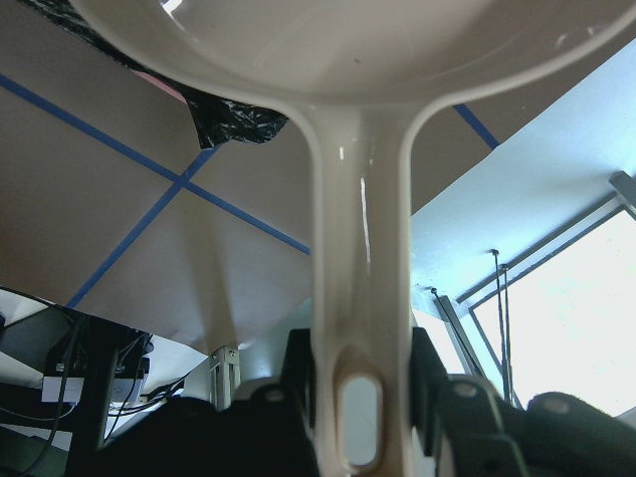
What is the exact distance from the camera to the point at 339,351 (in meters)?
0.147

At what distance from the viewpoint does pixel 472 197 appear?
1.507 meters

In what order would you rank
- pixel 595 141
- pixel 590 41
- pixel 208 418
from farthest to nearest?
pixel 595 141 > pixel 590 41 > pixel 208 418

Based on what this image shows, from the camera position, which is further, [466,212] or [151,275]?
[466,212]

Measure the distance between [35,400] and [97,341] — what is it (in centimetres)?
20.5

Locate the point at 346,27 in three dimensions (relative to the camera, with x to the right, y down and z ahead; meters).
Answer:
(0.011, -0.083, 0.184)

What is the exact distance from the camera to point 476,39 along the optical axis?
0.596 ft

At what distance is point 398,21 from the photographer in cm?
18.1

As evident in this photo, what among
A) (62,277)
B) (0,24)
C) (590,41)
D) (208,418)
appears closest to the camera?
(208,418)

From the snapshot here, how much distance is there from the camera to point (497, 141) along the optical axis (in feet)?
1.638

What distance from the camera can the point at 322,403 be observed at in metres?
0.143

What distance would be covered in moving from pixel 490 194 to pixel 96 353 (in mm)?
1252

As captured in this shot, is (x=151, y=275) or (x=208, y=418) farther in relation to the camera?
(x=151, y=275)

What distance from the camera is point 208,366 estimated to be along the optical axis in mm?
683

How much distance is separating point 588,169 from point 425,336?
5.355 feet

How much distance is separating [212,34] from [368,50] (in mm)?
63

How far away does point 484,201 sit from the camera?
153.1 centimetres

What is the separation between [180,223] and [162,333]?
198 millimetres

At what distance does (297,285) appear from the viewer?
60.8 centimetres

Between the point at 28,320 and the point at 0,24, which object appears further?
the point at 28,320

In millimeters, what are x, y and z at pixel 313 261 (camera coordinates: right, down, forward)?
(-1, 7, 150)

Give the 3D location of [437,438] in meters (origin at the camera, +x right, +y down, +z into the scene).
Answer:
(0.028, 0.047, 0.109)

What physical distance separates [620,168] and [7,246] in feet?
5.595
